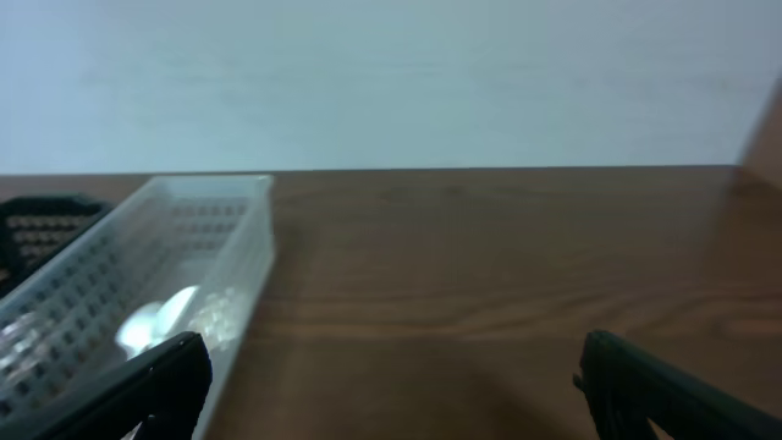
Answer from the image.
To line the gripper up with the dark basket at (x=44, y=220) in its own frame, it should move 0.32 m left and 0.08 m down.
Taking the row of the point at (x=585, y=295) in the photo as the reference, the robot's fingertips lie below it.
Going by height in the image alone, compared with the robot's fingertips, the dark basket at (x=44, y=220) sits higher.
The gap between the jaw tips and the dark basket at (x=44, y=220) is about 0.41 m.
